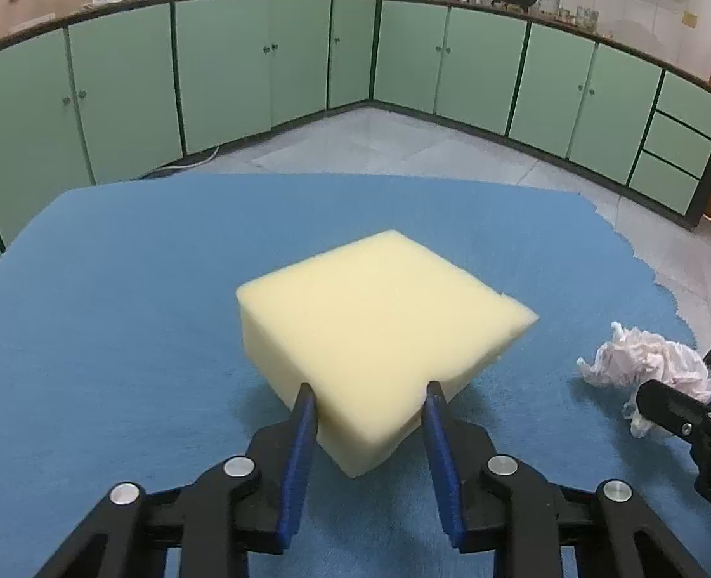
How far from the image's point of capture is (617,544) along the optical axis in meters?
0.04

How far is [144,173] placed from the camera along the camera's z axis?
1.35 m

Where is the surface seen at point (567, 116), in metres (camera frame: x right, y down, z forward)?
(1.077, -0.888, 1.631)

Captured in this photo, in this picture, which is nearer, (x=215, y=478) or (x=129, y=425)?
(x=215, y=478)

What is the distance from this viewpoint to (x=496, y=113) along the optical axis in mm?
1879

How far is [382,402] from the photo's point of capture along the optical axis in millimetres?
110

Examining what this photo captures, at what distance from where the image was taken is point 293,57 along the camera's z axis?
1.65 metres

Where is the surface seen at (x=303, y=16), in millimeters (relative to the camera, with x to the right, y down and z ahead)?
(-266, -1324, 1546)

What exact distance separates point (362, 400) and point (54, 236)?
32.0 centimetres

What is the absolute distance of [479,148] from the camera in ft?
6.16

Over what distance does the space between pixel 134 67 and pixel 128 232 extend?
1276 millimetres

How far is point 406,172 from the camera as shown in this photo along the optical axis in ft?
5.15

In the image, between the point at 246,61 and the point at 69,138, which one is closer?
the point at 69,138

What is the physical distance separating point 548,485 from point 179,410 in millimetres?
160

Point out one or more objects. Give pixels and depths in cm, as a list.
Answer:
- blue cloth (84,337): 19.1 cm
- foam block (376,330): 13.5 cm

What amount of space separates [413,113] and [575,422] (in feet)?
7.71

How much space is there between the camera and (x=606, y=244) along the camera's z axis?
29.2 cm

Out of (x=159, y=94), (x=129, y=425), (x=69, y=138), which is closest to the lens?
(x=129, y=425)
